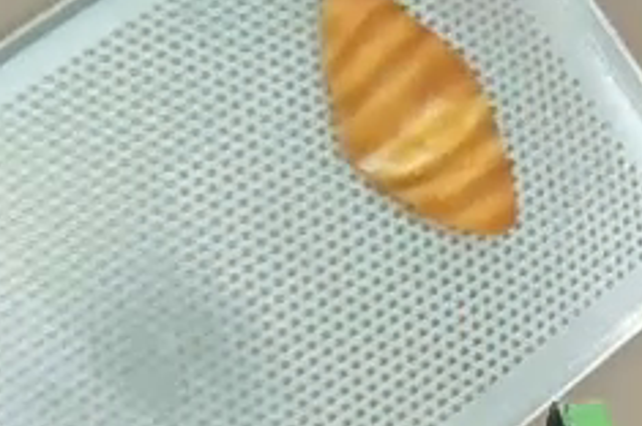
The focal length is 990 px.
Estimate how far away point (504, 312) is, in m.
0.492
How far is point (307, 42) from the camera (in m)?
0.498
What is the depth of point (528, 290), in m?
0.495
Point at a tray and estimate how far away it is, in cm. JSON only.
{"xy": [228, 364], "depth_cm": 47.2}
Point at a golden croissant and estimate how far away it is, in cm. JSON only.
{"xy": [416, 126], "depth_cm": 45.2}
